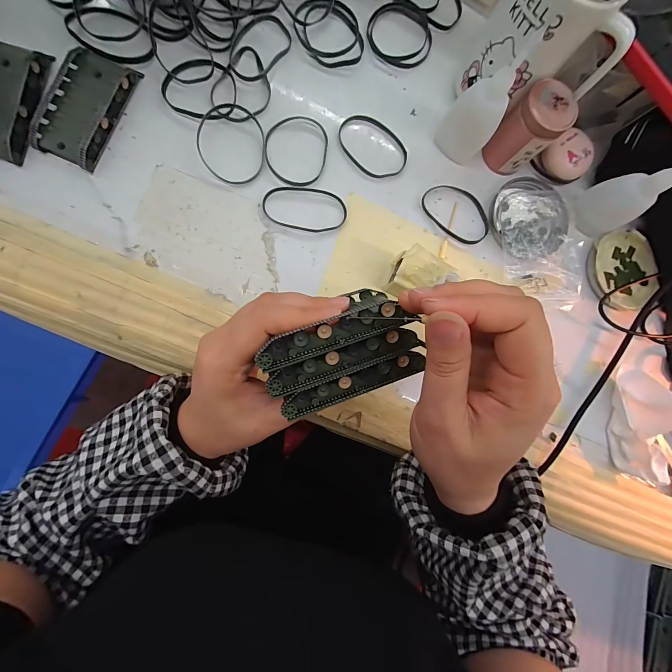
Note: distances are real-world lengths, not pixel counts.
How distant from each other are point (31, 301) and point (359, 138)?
0.999 ft

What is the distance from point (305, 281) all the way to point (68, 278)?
0.185 m

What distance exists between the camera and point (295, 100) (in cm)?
29.3

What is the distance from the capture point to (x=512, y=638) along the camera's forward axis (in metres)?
0.243

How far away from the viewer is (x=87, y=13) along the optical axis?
0.899 ft

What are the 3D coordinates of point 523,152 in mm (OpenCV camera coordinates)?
(168, -164, 291)

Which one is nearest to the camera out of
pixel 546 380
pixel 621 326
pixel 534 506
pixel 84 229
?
pixel 546 380

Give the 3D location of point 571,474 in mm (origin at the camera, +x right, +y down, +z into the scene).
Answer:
(217, 128, 300)

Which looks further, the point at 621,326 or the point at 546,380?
the point at 621,326

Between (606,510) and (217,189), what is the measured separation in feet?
1.504

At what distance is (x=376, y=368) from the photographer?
0.192 meters

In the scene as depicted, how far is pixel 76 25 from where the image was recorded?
27.0 cm

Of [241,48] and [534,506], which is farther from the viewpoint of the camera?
[241,48]

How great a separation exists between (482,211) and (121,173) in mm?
326

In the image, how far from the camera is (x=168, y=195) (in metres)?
0.276

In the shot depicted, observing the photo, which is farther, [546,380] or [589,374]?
[589,374]

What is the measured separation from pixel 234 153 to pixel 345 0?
189 millimetres

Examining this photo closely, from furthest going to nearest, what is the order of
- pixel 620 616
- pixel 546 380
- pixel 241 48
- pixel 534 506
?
pixel 620 616
pixel 241 48
pixel 534 506
pixel 546 380

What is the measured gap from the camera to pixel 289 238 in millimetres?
287

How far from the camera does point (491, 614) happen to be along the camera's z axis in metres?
0.225

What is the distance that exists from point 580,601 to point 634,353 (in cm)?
41.0

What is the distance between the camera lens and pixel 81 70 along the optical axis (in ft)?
0.854

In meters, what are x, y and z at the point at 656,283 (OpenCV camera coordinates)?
(0.324, -0.053, 0.329)
